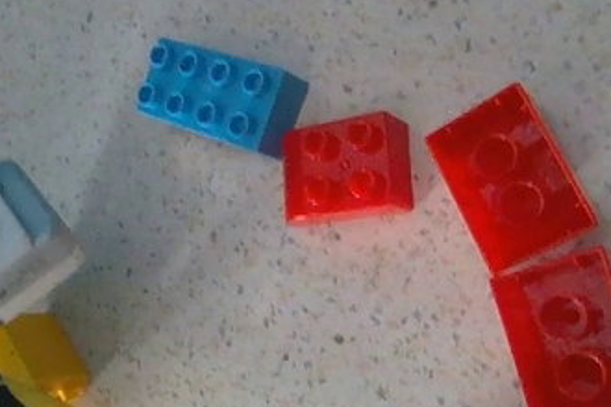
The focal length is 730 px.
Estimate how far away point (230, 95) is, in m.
0.269
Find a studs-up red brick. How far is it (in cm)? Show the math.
Position in the image: (349, 167)
Opposite edges: (285, 173), (411, 160)
Apparent size = √((411 − 285)² + (173 − 160)²) = 127 px
True size ≈ 4.3 cm
Distance from the camera = focal length × true size / apparent size = 730 × 4.3 / 127 = 24.7 cm
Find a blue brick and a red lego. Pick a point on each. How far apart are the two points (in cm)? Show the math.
Blue brick: pixel (237, 102), depth ≈ 26.7 cm
Red lego: pixel (521, 200), depth ≈ 20.5 cm
Offset across the image ≈ 9.1 cm
Depth offset = 26.7 − 20.5 = 6.2 cm
Distance = √(offset across the image² + depth offset²) = √(9.1² + 6.2²) = 11.0 cm
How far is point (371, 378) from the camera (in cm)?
25.0
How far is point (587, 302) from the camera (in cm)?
19.5
